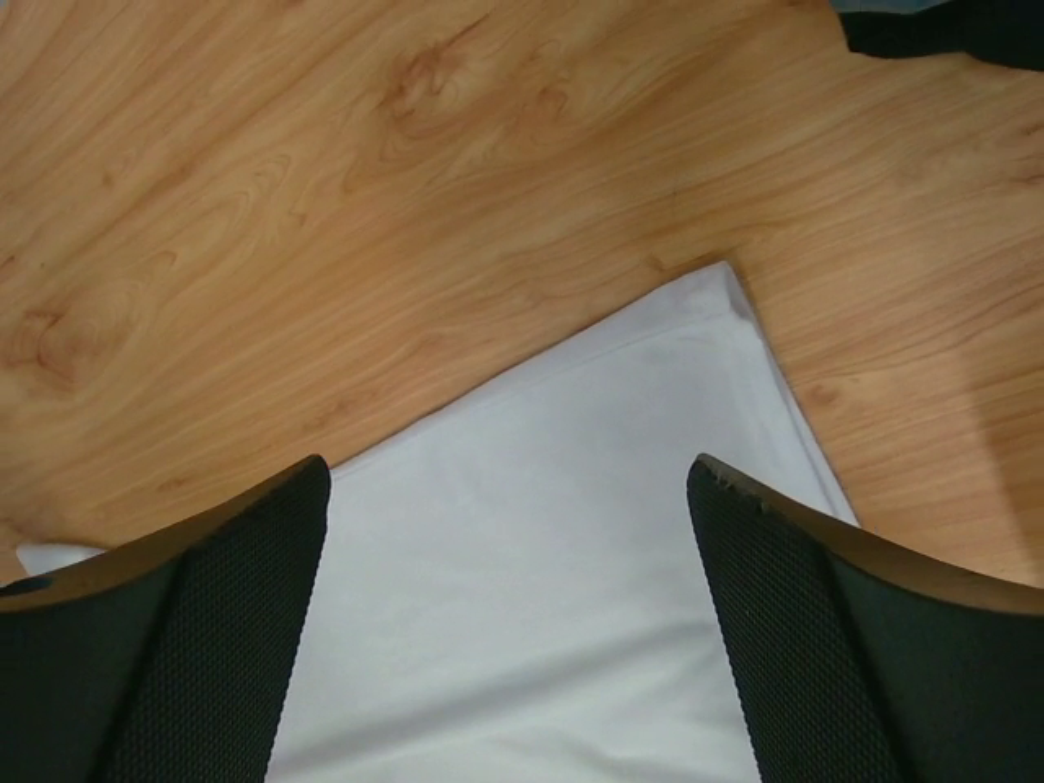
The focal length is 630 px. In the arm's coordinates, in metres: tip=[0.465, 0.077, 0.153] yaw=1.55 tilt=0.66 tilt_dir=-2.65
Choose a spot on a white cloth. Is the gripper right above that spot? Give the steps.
White cloth: pixel (513, 627)
Spot straight below the gripper: (621, 351)
Gap right in the image ~ -0.052 m
Gap up in the image ~ -0.157 m
Image right, in the arm's axes = (cos(yaw), sin(yaw)) = (cos(1.55), sin(1.55)) = (0.021, 1.000)
Image up, in the arm's axes = (-sin(yaw), cos(yaw)) = (-1.000, 0.021)
Move = gap right * image right + gap up * image up = -0.052 * (0.021, 1.000) + (-0.157) * (-1.000, 0.021) = (0.156, -0.055) m
Target = tip + move = (0.465, 0.077) + (0.156, -0.055) = (0.621, 0.022) m
Length of the move = sqrt(0.156**2 + (-0.055)**2) = 0.165 m
Lined up (within 0.02 m)? 0.165 >= 0.02, so no
